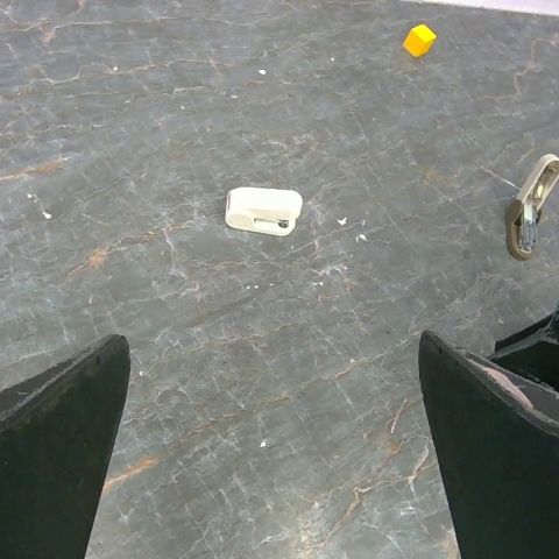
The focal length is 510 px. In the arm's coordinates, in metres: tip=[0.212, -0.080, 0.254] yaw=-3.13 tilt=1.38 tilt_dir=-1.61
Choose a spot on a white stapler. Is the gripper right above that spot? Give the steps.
White stapler: at (261, 209)
Spot straight below the gripper: (192, 465)
Error right in the image ≈ 0.042 m
Error up in the image ≈ 0.210 m
Image right, in the arm's axes = (cos(yaw), sin(yaw)) = (cos(-3.13), sin(-3.13)) = (-1.000, -0.012)
Image up, in the arm's axes = (-sin(yaw), cos(yaw)) = (0.012, -1.000)
Move = error right × image right + error up × image up = 0.042 × (-1.000, -0.012) + 0.210 × (0.012, -1.000) = (-0.039, -0.211) m
Target = tip + move = (0.212, -0.080) + (-0.039, -0.211) = (0.173, -0.291) m
Distance to move = √((-0.039)² + (-0.211)²) = 0.215 m
Lined up (within 0.02 m)? 0.215 ≥ 0.02, so no
